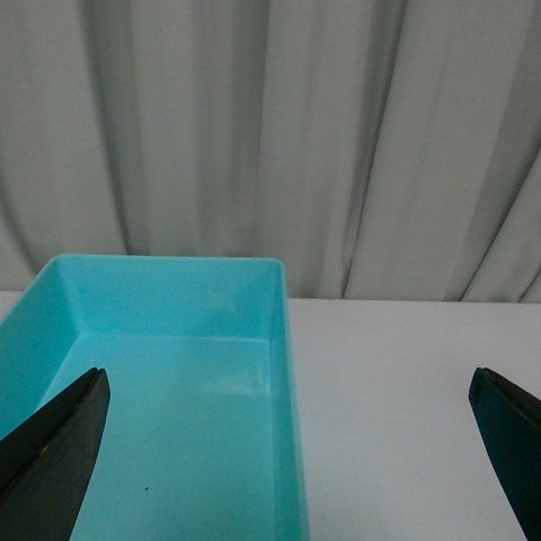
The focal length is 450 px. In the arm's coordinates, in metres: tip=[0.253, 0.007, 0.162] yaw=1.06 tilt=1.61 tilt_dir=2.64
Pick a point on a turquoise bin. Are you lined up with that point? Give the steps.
Turquoise bin: at (201, 462)
Where the gripper would land, going straight down: below the picture
Offset right in the picture ≈ -0.036 m
Offset up in the picture ≈ 0.175 m
Picture right, in the arm's axes = (cos(yaw), sin(yaw)) = (cos(1.06), sin(1.06)) = (0.489, 0.872)
Picture up, in the arm's axes = (-sin(yaw), cos(yaw)) = (-0.872, 0.489)
Move = offset right · picture right + offset up · picture up = -0.036 · (0.489, 0.872) + 0.175 · (-0.872, 0.489) = (-0.170, 0.054) m
Target = tip + move = (0.253, 0.007) + (-0.170, 0.054) = (0.083, 0.061) m
Length of the move = √((-0.170)² + 0.054²) = 0.178 m
Lined up (within 0.02 m)? 0.178 ≥ 0.02, so no
